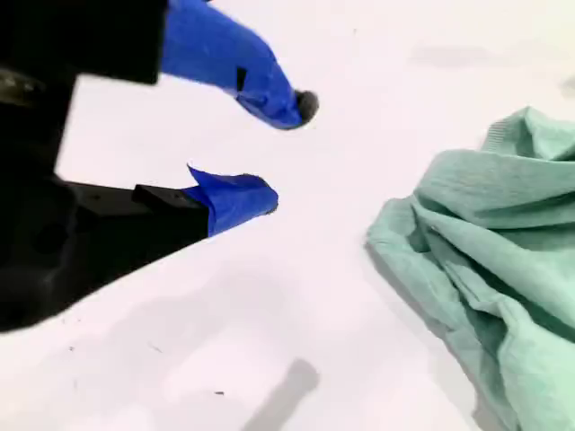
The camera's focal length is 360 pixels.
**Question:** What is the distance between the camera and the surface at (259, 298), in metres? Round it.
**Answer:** 0.17 m

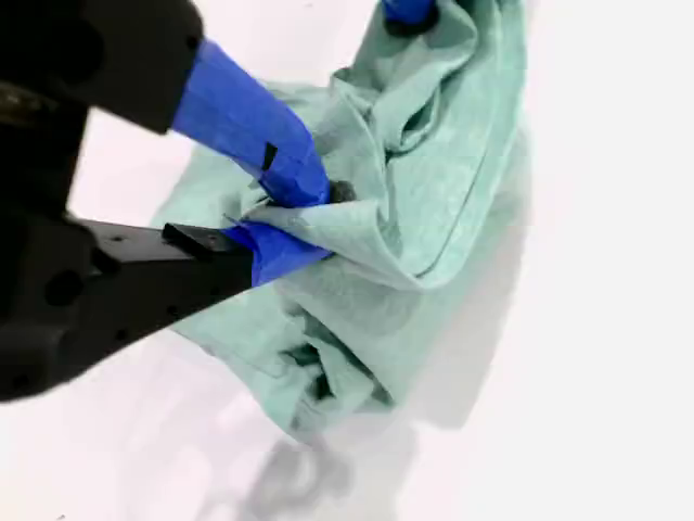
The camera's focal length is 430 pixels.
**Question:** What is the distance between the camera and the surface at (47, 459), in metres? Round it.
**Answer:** 0.24 m

